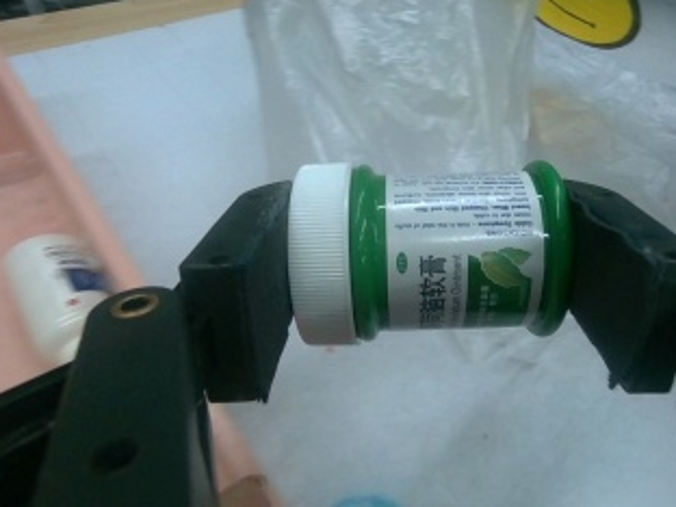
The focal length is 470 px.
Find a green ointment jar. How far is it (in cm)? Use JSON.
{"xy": [427, 252], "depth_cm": 8.4}
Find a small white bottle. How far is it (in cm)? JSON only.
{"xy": [57, 280], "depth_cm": 17.9}
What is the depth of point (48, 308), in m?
0.17
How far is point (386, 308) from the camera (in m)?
0.09
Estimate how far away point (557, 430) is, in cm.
19.8
